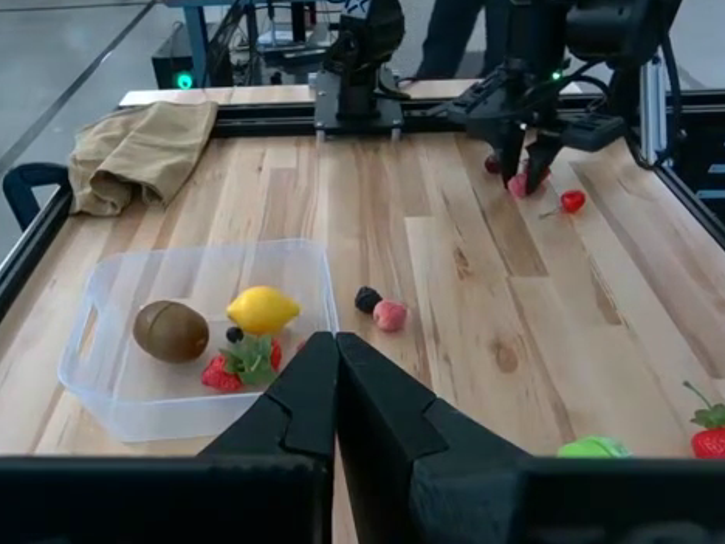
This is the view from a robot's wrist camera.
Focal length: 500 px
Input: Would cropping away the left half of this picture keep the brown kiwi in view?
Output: no
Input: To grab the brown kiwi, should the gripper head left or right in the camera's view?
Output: left
